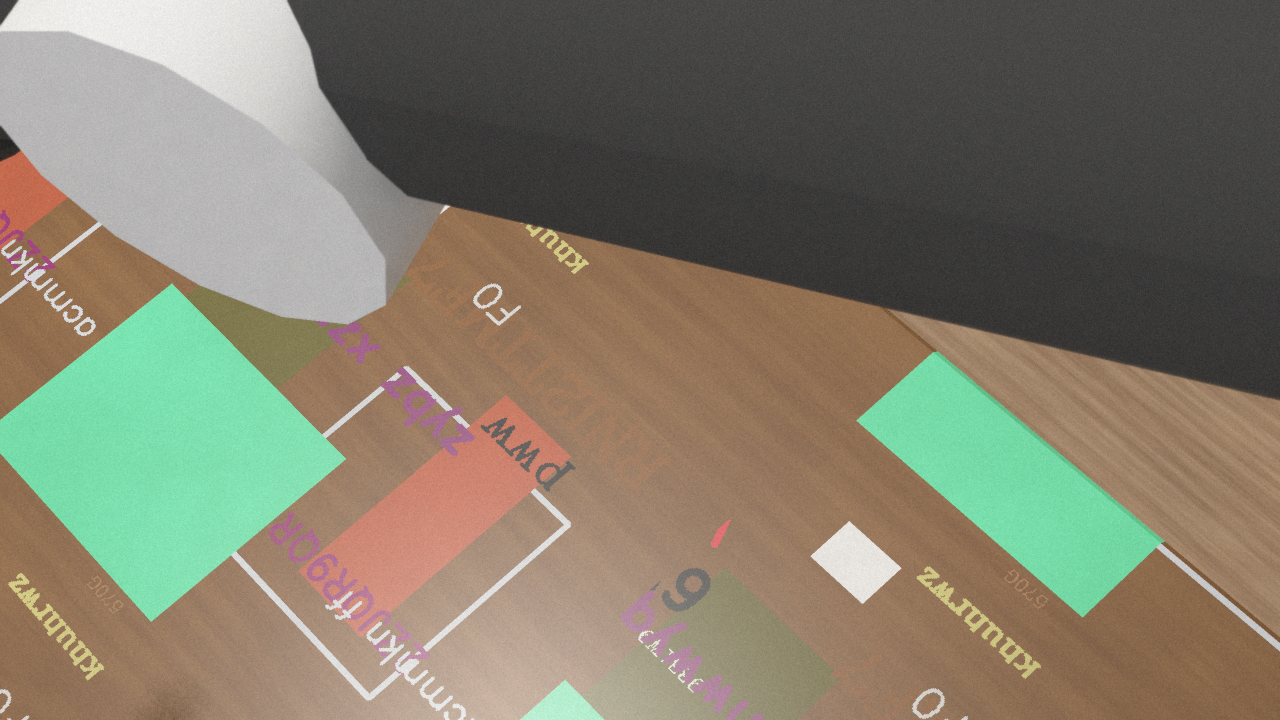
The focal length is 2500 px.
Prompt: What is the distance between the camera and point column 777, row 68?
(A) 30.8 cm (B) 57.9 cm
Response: (A) 30.8 cm

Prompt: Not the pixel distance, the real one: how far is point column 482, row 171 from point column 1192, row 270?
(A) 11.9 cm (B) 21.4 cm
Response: (A) 11.9 cm

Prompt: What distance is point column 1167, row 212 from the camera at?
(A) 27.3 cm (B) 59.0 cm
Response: (A) 27.3 cm

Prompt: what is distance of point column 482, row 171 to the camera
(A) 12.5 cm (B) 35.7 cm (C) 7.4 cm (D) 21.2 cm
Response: (B) 35.7 cm

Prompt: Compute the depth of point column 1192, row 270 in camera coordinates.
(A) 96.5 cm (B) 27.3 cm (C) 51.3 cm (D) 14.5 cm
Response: (B) 27.3 cm

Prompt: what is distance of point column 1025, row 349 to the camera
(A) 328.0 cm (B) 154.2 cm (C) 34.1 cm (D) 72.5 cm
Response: (B) 154.2 cm

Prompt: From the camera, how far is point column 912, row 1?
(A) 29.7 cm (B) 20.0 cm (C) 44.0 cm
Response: (A) 29.7 cm

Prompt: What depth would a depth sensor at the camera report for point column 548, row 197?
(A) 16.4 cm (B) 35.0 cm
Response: (B) 35.0 cm

